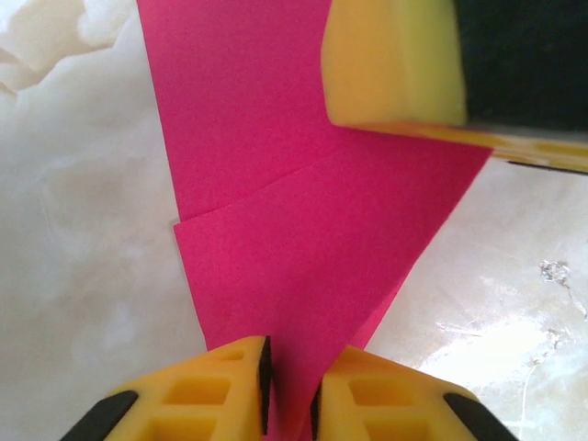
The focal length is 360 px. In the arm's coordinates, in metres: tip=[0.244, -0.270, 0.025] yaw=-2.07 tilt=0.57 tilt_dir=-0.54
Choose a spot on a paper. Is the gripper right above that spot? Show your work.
Paper: pixel (309, 216)
Going straight down, the gripper lands at: (291, 355)
Error right in the picture: about 0.005 m
Error up in the picture: about 0.037 m
Picture right, in the arm's axes = (cos(yaw), sin(yaw)) = (cos(-2.07), sin(-2.07)) = (-0.479, -0.878)
Picture up, in the arm's axes = (-sin(yaw), cos(yaw)) = (0.878, -0.479)
Move = error right * picture right + error up * picture up = 0.005 * (-0.479, -0.878) + 0.037 * (0.878, -0.479) = (0.030, -0.022) m
Target = tip + move = (0.244, -0.270) + (0.030, -0.022) = (0.274, -0.292) m
Length of the move = sqrt(0.030^2 + (-0.022)^2) = 0.037 m
Lined up (within 0.02 m)? 0.037 >= 0.02, so no
